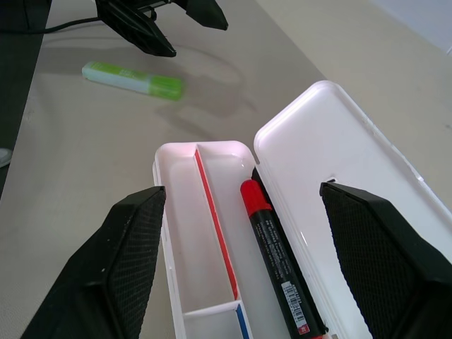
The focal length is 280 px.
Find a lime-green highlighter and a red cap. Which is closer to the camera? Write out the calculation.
Lime-green highlighter: pixel (165, 87), depth ≈ 31.9 cm
Red cap: pixel (253, 197), depth ≈ 23.2 cm
Compare the depths: 23.2 < 31.9
Answer: red cap
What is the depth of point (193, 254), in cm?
20.7
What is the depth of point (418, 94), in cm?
42.8
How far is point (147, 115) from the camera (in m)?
0.300
